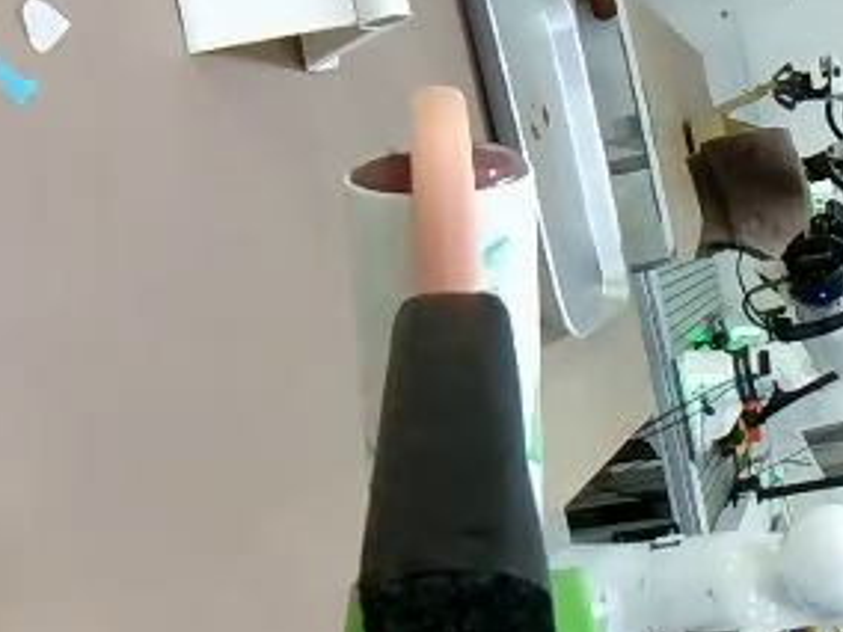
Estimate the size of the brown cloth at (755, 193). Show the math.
True size ~ 11.4 cm
Edges: (699, 199), (805, 188)
Apparent size = sqrt((805 - 699)**2 + (199 - 188)**2) = 107 px
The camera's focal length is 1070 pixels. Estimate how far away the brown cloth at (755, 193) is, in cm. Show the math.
Depth = focal length * true size / apparent size = 1070 * 11.4 / 107 = 114.0 cm
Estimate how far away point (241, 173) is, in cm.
52.9
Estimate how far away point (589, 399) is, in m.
1.047
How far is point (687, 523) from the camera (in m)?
2.347
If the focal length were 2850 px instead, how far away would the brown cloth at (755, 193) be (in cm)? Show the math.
Depth = focal length * true size / apparent size = 2850 * 11.4 / 107 = 303.6 cm
